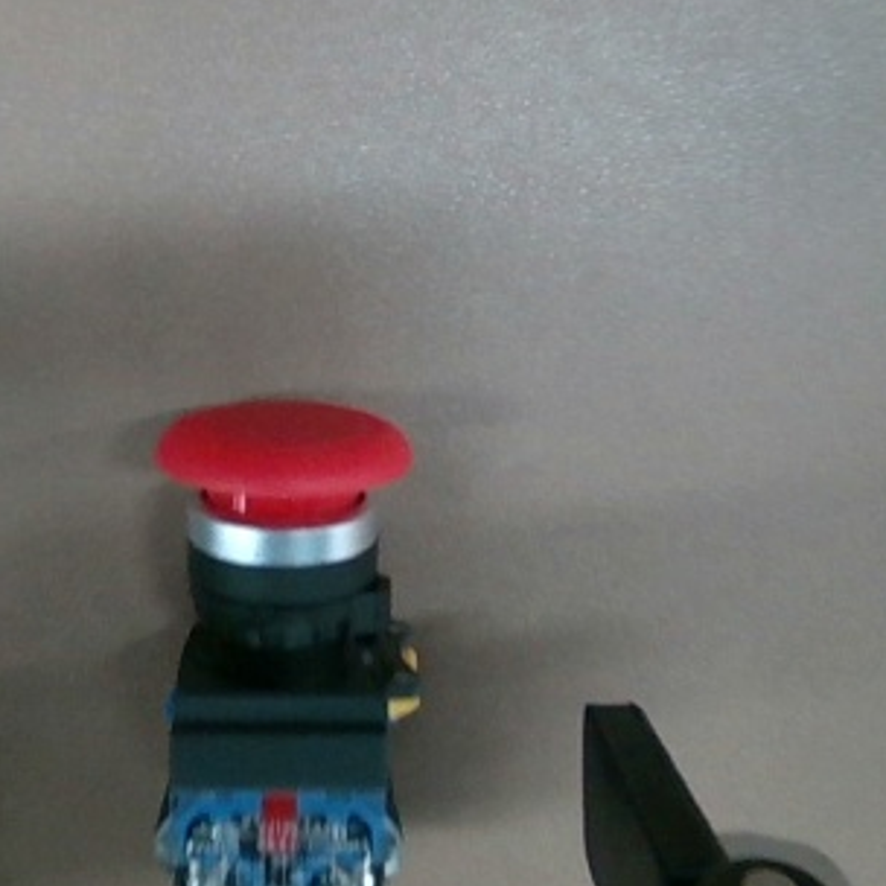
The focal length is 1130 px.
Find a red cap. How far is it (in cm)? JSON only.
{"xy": [272, 461], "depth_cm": 17.2}
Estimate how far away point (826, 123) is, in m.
0.191
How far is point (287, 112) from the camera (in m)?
0.189
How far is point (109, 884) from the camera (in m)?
0.202
